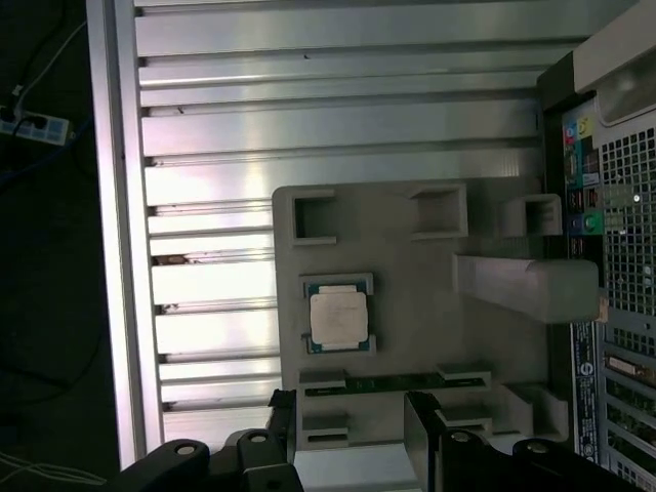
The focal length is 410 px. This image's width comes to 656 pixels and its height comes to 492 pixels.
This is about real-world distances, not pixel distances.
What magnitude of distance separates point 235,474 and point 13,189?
132.1 cm

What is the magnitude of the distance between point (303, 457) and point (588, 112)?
0.340m

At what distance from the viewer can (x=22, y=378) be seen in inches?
44.22

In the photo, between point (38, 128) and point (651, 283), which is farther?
point (38, 128)

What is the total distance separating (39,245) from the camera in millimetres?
1106

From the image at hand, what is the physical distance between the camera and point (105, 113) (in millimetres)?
319

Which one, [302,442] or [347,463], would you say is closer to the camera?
[302,442]

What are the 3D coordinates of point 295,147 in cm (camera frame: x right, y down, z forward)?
(-2.6, -8.3, 32.5)

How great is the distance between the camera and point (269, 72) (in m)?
0.323

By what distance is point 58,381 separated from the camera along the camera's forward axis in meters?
1.127

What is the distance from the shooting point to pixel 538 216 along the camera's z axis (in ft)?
0.990

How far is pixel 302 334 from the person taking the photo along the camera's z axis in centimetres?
31.7

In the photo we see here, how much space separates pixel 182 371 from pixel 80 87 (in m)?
1.111

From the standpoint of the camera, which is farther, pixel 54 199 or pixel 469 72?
pixel 54 199

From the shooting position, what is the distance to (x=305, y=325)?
1.046 feet

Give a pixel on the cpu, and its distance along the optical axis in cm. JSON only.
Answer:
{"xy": [338, 315], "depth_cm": 30.8}

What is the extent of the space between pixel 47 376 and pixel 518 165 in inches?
51.36

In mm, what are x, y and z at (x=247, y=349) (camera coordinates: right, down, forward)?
(-65, 79, 328)
